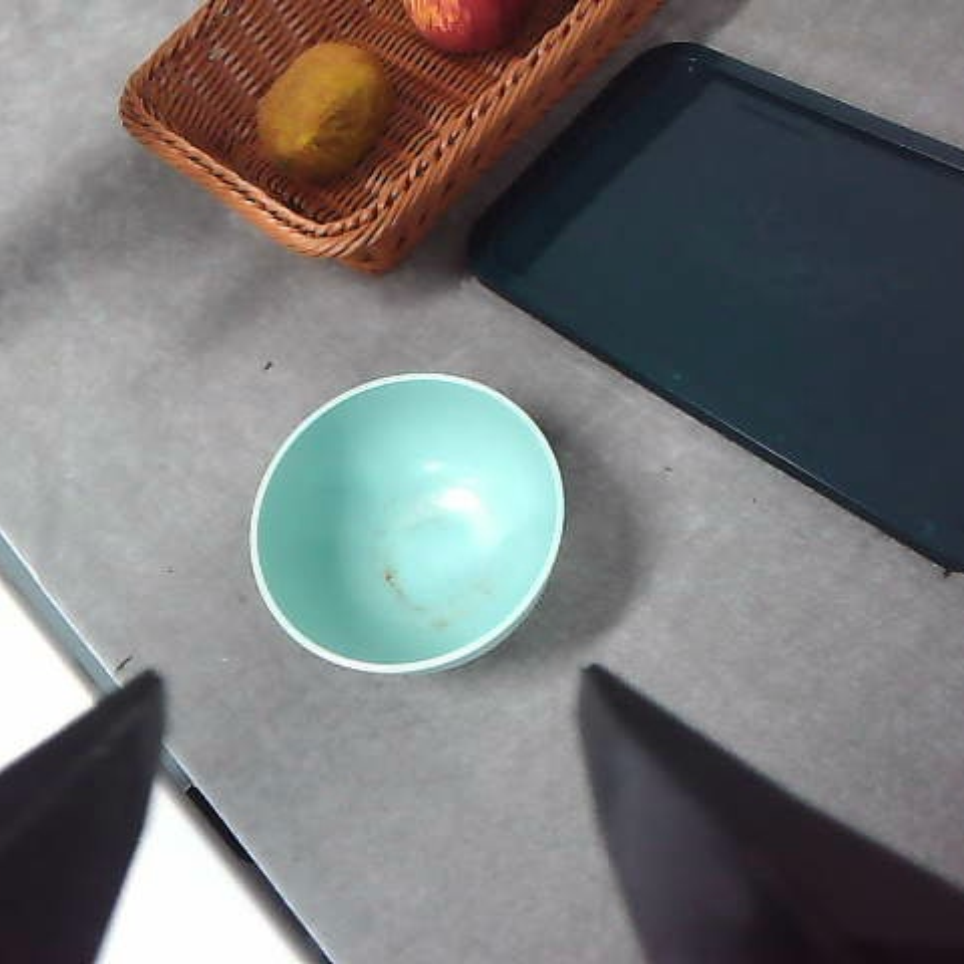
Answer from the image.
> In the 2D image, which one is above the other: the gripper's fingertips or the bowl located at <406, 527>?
The bowl located at <406, 527>.
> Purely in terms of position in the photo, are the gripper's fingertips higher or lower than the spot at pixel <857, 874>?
Higher.
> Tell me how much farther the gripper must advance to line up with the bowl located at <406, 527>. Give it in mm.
253 millimeters.
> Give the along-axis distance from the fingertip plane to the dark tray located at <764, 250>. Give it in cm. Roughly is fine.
30 centimeters.
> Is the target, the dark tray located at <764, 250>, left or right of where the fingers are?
Right.
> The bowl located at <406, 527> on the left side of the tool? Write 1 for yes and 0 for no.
0
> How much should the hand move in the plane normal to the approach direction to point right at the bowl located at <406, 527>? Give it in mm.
Right: 17 millimeters / down: 89 millimeters.
